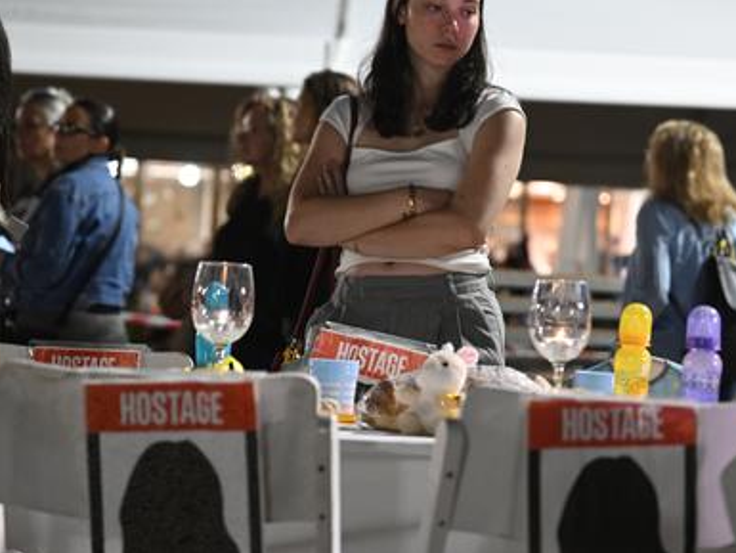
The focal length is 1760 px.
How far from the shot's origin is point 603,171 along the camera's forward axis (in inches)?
350

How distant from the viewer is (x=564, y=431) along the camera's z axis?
2.28 m

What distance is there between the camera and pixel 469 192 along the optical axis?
3097 millimetres

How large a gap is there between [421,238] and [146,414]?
916mm

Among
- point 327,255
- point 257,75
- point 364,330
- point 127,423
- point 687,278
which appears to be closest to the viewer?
point 127,423

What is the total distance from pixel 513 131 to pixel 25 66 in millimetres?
4233

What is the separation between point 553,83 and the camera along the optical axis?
23.1ft

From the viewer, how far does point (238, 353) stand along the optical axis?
4.62 meters

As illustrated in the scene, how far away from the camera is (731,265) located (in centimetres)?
588

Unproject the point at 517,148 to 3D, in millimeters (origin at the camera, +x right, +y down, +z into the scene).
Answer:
(268, -230, 3149)

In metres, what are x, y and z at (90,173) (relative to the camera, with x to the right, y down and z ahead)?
(-0.86, -0.32, 5.46)

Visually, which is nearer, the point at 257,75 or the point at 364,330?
the point at 364,330

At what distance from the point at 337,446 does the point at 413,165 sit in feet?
3.35

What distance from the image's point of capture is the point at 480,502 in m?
2.31

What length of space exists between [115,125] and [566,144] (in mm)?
3669

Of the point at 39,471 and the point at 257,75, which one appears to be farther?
the point at 257,75

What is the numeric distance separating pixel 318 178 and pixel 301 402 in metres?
1.02

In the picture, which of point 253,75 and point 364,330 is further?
point 253,75

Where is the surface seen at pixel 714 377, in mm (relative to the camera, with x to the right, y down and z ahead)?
(567, 166, 2879)

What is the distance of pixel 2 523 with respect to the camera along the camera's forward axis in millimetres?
2473

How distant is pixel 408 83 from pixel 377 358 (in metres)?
0.62

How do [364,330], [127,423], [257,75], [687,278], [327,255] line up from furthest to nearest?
1. [257,75]
2. [687,278]
3. [327,255]
4. [364,330]
5. [127,423]

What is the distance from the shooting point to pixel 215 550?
2.30m
